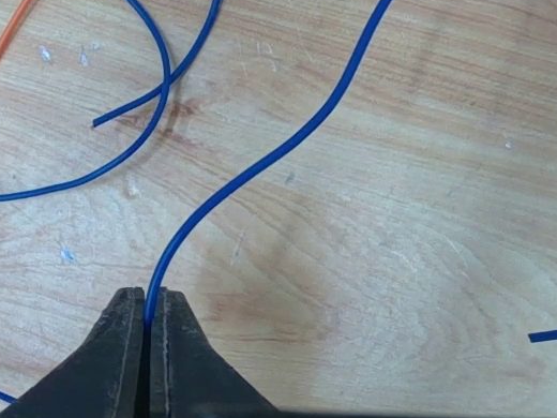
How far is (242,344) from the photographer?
18.3 cm

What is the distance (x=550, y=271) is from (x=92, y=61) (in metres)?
0.13

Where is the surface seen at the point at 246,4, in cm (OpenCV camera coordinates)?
(-0.9, -5.2, 18.1)

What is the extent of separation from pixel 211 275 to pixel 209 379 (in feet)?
0.29

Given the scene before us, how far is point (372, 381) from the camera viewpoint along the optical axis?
18.3cm

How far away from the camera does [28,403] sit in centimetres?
8.1

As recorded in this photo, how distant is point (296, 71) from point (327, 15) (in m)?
0.02

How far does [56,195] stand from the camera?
0.599 ft

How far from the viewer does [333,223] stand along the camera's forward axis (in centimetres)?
18.2

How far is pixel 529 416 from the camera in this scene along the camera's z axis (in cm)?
18.3

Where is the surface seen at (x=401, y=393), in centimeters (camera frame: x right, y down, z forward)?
(3.0, 4.7, 18.3)

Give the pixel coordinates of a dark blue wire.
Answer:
(358, 51)

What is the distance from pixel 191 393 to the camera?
0.09 m

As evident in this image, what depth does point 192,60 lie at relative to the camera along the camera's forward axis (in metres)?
0.18

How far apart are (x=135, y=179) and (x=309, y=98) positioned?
50 millimetres
